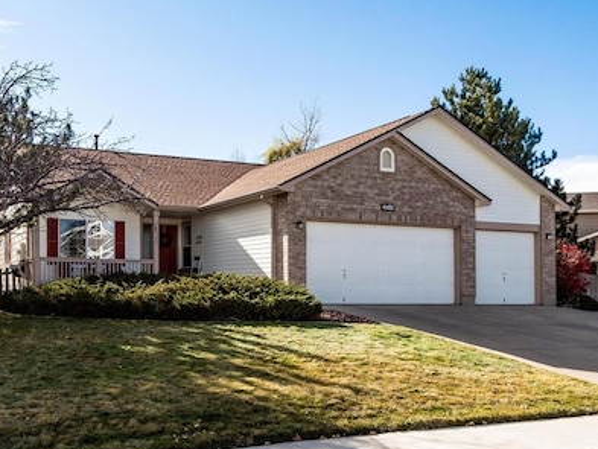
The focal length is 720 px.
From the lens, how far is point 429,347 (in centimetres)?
1307

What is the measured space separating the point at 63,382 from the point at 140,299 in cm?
554

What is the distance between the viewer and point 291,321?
15.2 meters

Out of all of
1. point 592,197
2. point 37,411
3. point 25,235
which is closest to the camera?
point 37,411

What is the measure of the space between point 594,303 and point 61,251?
17.4 meters

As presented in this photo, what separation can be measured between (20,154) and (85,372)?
4051 mm

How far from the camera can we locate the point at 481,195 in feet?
71.1

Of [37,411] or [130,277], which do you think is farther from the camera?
[130,277]

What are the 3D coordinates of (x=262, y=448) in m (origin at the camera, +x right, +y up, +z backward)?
(-0.36, -2.22, -7.17)

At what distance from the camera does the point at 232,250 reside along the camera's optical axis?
21.1m

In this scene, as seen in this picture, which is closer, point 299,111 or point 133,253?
point 133,253

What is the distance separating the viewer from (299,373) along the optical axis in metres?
10.2

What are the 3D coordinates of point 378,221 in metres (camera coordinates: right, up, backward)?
(2.18, 0.09, -19.97)

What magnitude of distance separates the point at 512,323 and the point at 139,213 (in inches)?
397

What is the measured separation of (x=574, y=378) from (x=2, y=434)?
841 cm

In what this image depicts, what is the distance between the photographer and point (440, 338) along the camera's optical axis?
1447 centimetres

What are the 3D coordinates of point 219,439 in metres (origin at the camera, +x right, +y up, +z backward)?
(-0.80, -2.17, -7.30)

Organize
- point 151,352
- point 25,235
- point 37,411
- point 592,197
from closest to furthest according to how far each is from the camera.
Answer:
point 37,411 < point 151,352 < point 25,235 < point 592,197

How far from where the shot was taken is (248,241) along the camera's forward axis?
66.5 ft

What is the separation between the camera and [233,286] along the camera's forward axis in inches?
625

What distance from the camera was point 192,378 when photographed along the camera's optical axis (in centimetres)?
963

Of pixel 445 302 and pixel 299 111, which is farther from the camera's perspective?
pixel 299 111

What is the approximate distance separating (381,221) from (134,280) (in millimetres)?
6950
